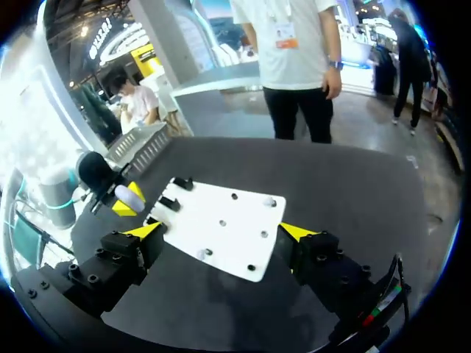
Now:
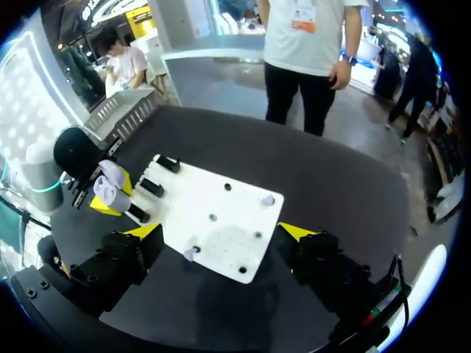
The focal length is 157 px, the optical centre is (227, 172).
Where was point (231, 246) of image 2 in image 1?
[239, 247]
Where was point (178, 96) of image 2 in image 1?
[191, 131]
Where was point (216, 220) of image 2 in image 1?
[226, 225]
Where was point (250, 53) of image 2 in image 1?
[253, 80]
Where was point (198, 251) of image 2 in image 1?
[210, 253]
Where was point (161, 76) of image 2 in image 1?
[173, 112]
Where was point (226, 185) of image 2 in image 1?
[232, 195]
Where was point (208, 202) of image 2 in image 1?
[218, 210]
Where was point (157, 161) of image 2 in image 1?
[173, 182]
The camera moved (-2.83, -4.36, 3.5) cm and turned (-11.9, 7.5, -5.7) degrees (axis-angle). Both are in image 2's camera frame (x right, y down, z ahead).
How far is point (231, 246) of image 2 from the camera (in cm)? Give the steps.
In image 1: (239, 247)
Lens distortion: too large to triangulate
Estimated depth ≈ 22.3 cm
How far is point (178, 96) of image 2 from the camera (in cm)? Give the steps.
In image 1: (191, 131)
Lens distortion: too large to triangulate
Estimated depth ≈ 153.9 cm
